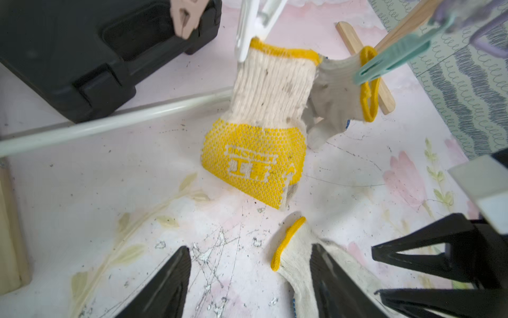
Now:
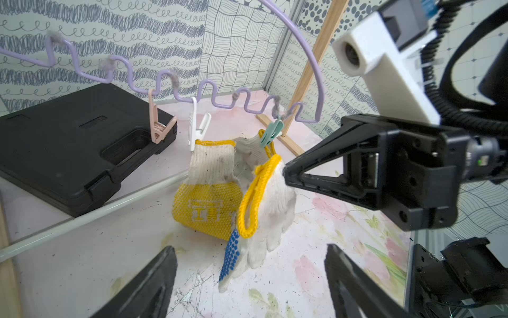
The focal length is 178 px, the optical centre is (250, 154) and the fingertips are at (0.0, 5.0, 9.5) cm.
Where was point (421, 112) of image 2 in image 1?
out of view
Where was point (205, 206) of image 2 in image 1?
[249, 159]
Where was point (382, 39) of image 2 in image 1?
out of view
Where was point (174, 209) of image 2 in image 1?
[204, 154]
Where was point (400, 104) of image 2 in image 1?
out of view
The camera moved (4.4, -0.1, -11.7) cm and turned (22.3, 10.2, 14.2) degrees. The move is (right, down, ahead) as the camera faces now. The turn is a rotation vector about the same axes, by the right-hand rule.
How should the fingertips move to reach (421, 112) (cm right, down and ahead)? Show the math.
In image 1: out of view, so can't triangulate
Depth by eye ~ 12.6 cm
Right of the camera ~ 12.1 cm
Down from the camera ~ -2.8 cm
From the fingertips = (right, down, depth) - fingertips = (12.1, -2.8, 12.6) - (0.0, 5.0, 9.5) = (12.1, -7.8, 3.1) cm
Would closing now pinch that exact spot? no
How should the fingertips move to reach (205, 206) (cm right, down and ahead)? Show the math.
In image 1: (249, 159)
Lens distortion: small, but non-square pixels can throw off triangulation
Depth by eye ~ 28.4 cm
Right of the camera ~ -7.2 cm
Down from the camera ~ 7.8 cm
From the fingertips = (right, down, depth) - fingertips = (-7.2, 7.8, 28.4) - (0.0, 5.0, 9.5) = (-7.2, 2.8, 18.9) cm
Would closing now pinch that exact spot? no
